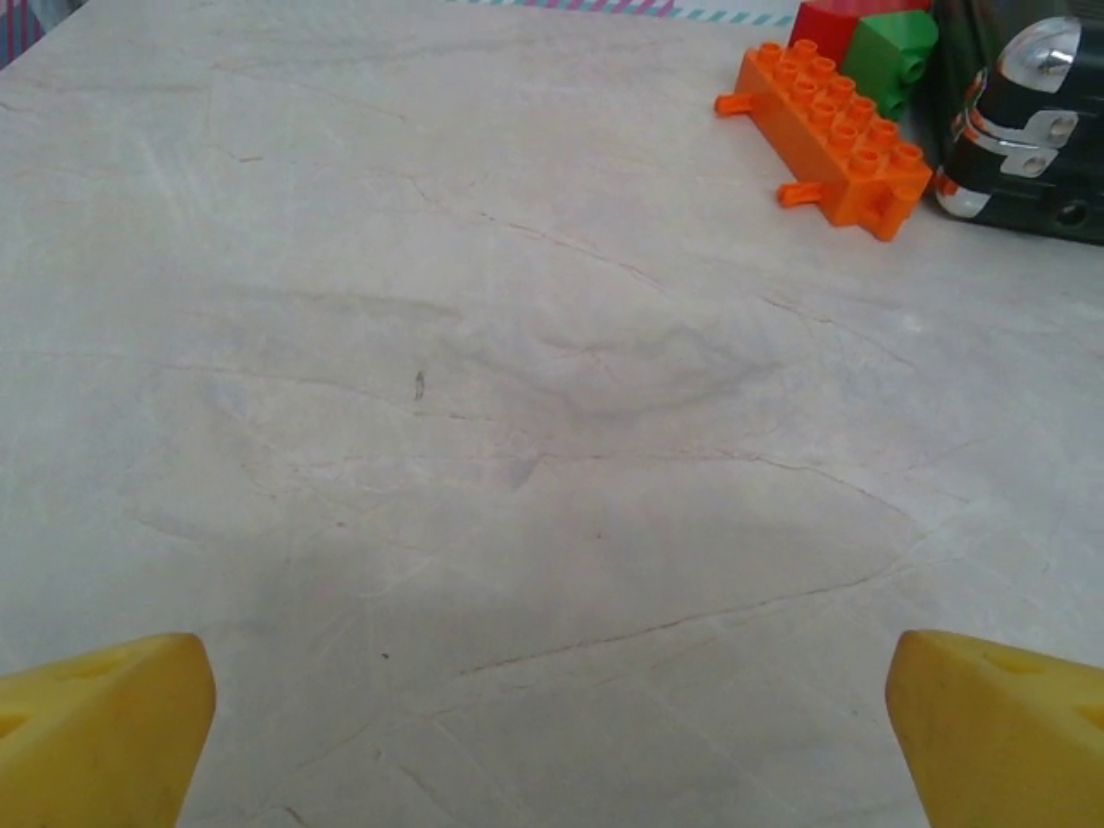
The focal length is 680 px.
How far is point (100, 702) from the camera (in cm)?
7.1
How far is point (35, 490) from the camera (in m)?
0.168
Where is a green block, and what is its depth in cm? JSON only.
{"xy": [901, 35], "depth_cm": 26.9}
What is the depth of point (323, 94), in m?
0.292
